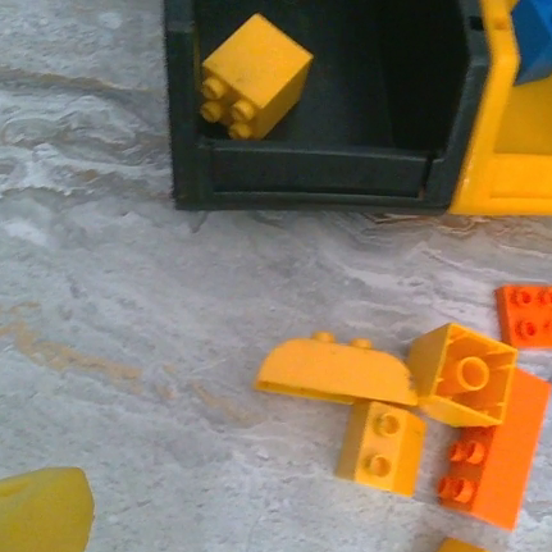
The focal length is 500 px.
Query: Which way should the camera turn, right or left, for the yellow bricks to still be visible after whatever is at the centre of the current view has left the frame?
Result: right
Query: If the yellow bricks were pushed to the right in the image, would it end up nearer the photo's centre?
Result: no
